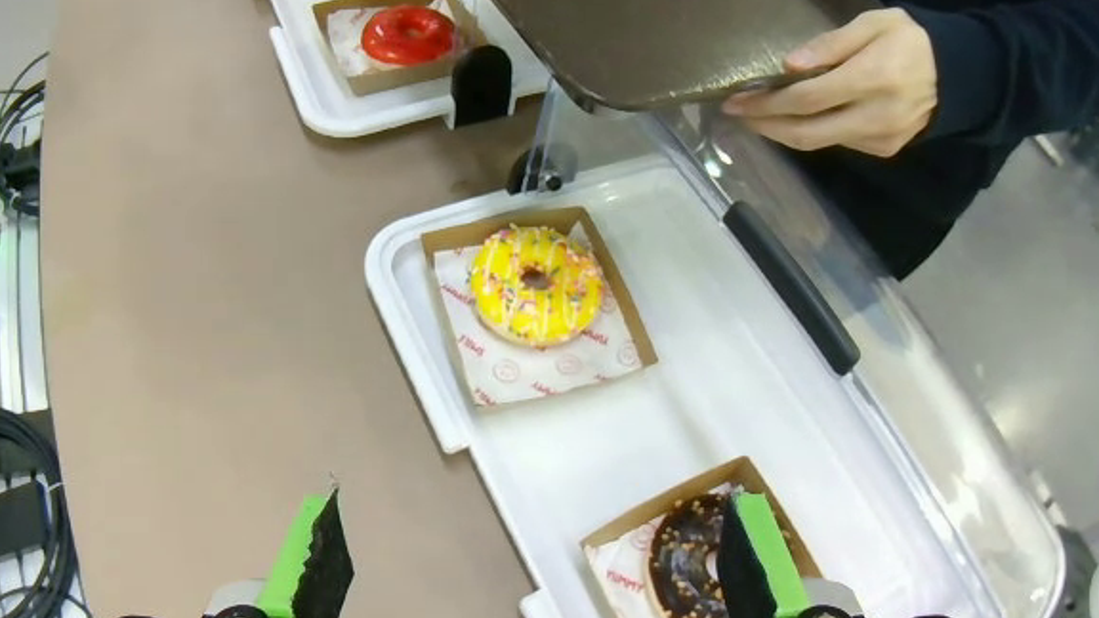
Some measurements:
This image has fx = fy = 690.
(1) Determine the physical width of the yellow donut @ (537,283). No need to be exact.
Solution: ~9 centimetres
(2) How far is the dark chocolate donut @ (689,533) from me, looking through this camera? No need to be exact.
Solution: ~39 centimetres
